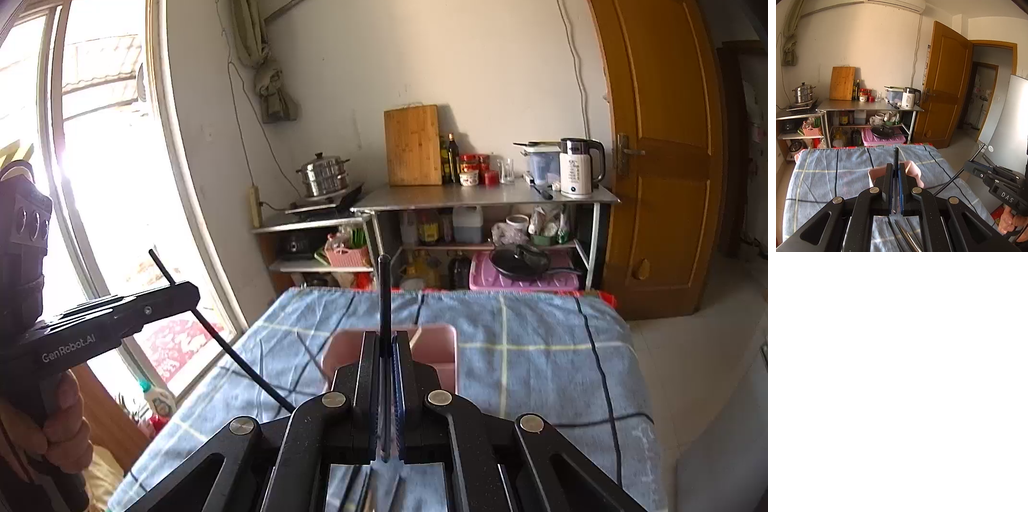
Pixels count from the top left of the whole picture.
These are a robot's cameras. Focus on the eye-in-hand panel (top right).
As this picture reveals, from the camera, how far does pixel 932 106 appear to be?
1.584 meters

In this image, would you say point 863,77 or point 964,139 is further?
point 964,139

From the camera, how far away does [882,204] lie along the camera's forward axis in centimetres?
6.5

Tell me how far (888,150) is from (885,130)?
868 mm

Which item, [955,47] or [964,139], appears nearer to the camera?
[955,47]

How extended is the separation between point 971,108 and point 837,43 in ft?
11.997

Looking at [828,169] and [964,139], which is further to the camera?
[964,139]

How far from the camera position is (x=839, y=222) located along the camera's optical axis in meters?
0.045

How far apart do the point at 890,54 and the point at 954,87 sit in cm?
101.9

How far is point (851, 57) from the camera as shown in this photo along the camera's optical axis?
49.59 inches

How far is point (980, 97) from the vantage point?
3176mm

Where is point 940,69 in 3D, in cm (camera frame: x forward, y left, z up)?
(137.0, -50.2, 74.5)

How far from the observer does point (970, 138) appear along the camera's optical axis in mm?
2768

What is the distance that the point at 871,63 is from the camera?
54.80 inches

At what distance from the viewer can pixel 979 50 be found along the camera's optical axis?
2.169m

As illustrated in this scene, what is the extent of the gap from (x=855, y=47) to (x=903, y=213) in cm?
169.2

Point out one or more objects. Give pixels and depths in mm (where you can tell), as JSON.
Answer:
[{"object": "black chopstick", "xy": [895, 155]}, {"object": "holder", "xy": [913, 170], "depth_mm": 364}]

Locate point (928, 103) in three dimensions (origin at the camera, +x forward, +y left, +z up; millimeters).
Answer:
(1537, -345, 296)
